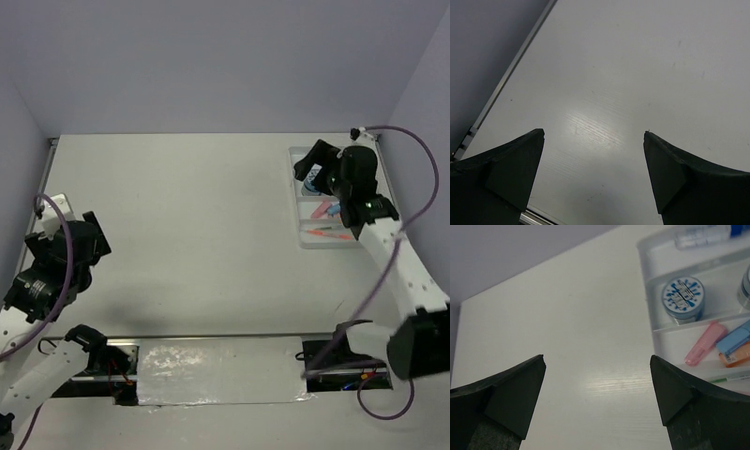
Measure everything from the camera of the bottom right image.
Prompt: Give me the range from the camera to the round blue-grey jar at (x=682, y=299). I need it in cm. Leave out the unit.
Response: 28

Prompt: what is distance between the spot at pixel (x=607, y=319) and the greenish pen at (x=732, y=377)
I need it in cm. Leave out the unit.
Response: 26

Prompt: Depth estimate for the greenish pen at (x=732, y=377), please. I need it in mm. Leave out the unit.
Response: 289

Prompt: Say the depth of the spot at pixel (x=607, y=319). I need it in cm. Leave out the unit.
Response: 42

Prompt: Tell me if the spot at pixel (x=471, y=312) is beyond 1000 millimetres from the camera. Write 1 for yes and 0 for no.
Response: 0

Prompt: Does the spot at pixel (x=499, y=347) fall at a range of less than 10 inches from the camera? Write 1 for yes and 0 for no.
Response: 0

